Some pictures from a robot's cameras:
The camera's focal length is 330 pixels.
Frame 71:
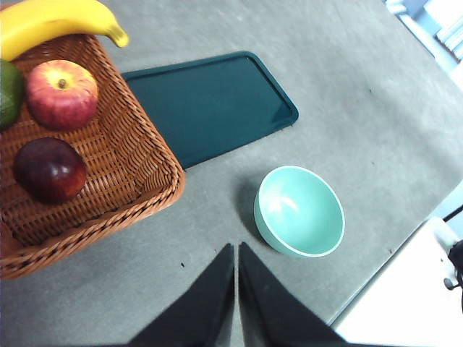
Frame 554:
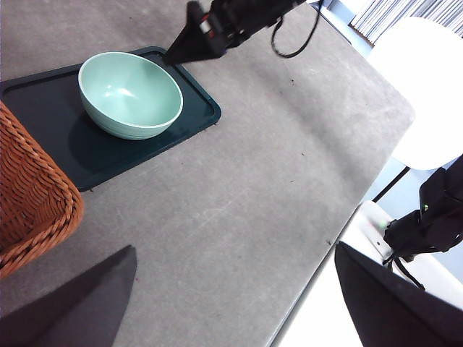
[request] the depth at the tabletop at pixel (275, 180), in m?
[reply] 0.510 meters
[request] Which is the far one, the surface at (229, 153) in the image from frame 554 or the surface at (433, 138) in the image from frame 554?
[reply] The surface at (433, 138) in the image from frame 554
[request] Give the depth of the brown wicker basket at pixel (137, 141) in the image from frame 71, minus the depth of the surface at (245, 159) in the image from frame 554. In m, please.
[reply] -0.132 meters
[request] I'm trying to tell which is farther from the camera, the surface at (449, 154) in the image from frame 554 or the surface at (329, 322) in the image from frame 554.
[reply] The surface at (449, 154) in the image from frame 554
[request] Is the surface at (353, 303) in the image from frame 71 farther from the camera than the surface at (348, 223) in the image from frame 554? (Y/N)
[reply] N
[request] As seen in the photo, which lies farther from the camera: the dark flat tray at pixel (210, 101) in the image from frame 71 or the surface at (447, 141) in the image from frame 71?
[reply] The surface at (447, 141) in the image from frame 71
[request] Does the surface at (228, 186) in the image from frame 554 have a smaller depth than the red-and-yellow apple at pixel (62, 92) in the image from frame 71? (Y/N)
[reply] N
